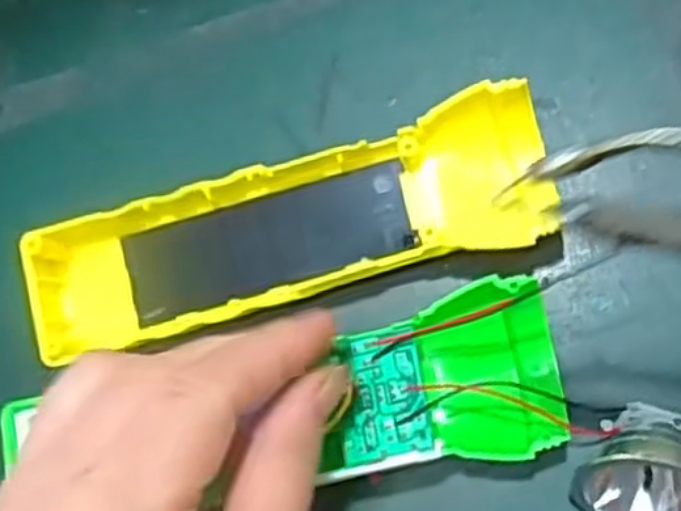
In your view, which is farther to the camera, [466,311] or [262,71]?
[262,71]

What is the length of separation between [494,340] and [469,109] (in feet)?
0.24

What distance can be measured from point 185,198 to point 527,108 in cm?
11.1

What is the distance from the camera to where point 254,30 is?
331mm

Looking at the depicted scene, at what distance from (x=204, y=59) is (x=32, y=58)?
61 millimetres

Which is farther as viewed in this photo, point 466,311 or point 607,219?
point 466,311

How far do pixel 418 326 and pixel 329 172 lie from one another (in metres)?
0.06

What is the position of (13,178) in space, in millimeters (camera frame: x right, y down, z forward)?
(-105, -26, 337)

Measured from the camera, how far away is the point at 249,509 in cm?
22.7

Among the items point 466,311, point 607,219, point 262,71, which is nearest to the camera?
point 607,219

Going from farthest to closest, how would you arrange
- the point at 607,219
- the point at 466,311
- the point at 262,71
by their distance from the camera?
1. the point at 262,71
2. the point at 466,311
3. the point at 607,219

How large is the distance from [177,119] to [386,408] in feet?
0.42

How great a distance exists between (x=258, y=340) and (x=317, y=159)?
83 mm

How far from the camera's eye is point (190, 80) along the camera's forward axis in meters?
0.33

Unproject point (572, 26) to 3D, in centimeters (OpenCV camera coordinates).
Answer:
(8.1, -8.0, 30.9)

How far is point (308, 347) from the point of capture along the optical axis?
0.24 meters

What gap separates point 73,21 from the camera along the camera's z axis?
347mm

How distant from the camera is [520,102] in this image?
0.29m

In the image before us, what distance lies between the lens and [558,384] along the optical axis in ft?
0.92

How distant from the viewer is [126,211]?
30.6cm

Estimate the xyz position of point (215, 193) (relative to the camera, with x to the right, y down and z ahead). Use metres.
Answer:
(-0.037, -0.020, 0.302)

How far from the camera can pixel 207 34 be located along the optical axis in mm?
334
